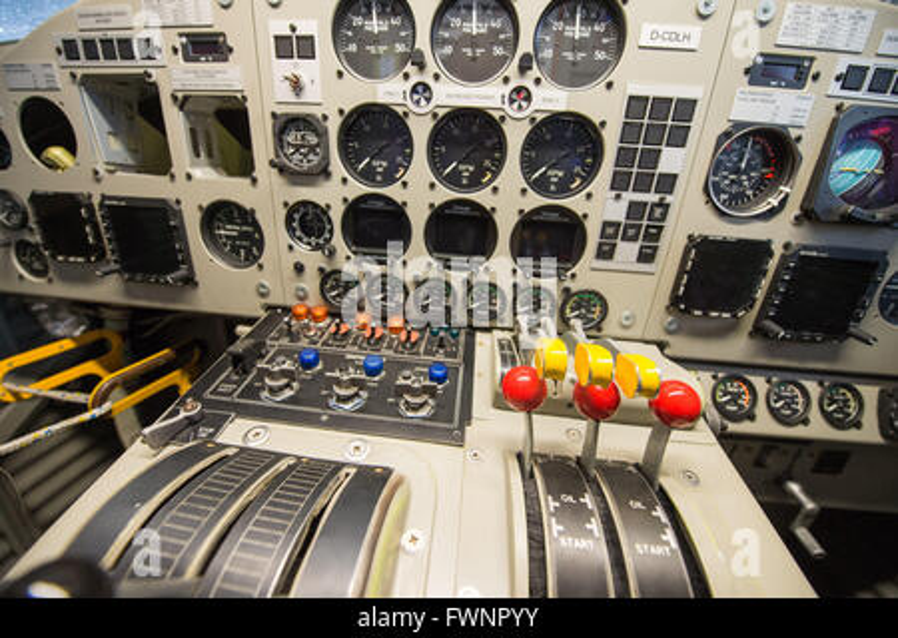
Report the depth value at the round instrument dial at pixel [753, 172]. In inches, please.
Looks like 15.3 inches.
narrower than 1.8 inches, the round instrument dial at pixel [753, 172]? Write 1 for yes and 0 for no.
0
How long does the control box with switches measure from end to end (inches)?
It's about 8.6 inches long.
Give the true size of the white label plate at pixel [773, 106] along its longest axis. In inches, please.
It measures roughly 2.6 inches.
